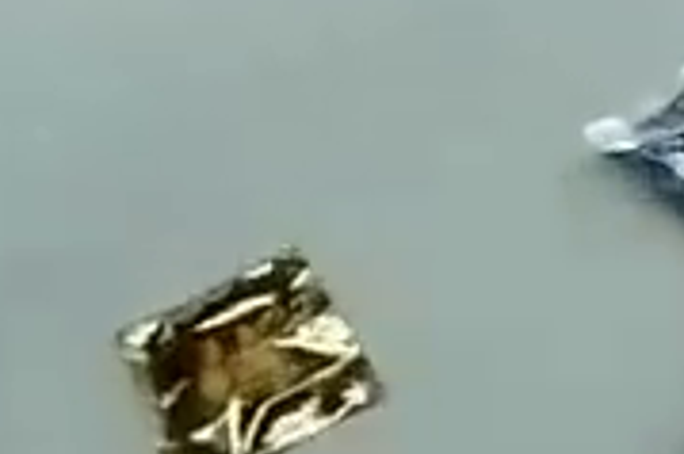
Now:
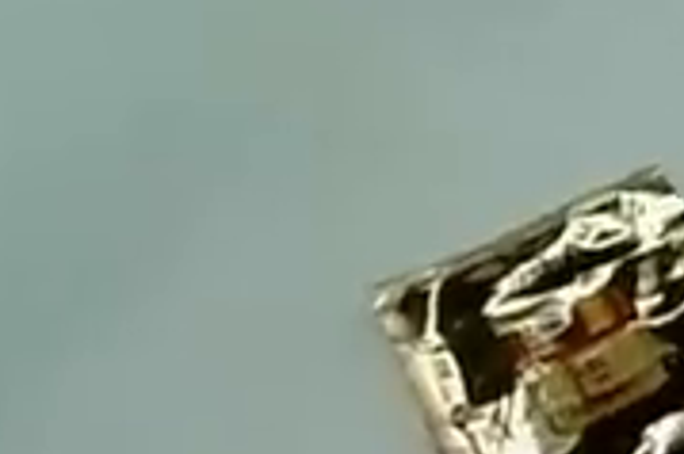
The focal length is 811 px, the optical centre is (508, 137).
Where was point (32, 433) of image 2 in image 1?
[46, 389]
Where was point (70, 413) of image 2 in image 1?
[75, 380]
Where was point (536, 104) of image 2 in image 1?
[433, 220]
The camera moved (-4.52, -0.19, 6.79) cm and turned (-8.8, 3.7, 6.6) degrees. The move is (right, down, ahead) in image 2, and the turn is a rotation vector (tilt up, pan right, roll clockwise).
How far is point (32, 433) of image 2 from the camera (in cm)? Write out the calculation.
Match in image 1: (46, 389)
Lens distortion: too large to triangulate
Depth ≈ 14.1 cm
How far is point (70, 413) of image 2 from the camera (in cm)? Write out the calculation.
Match in image 1: (75, 380)
Lens distortion: too large to triangulate
Depth ≈ 14.3 cm
